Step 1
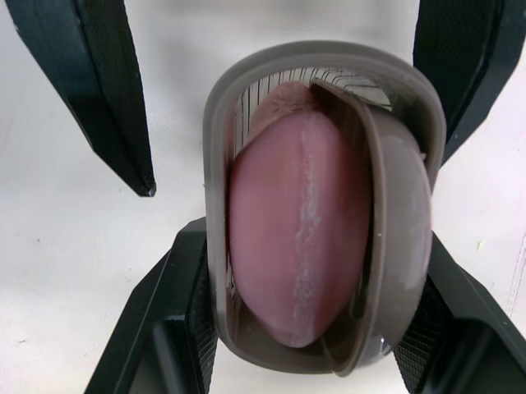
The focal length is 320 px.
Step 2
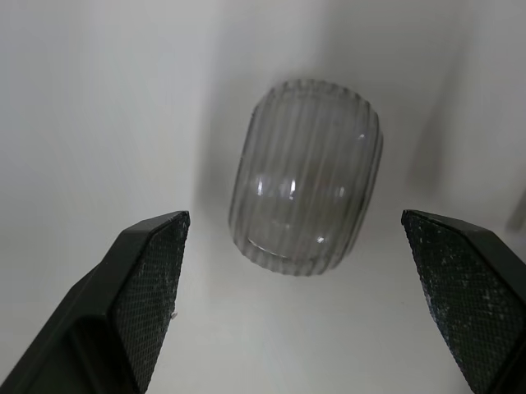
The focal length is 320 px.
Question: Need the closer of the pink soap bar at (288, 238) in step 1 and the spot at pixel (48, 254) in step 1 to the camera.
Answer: pink soap bar at (288, 238) in step 1

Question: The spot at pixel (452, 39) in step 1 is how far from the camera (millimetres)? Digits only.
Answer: 71

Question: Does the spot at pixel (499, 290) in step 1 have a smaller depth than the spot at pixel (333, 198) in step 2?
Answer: No.

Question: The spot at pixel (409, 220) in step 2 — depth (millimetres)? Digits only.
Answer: 90

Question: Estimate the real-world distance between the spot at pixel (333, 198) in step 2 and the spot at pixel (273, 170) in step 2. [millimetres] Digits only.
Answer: 19

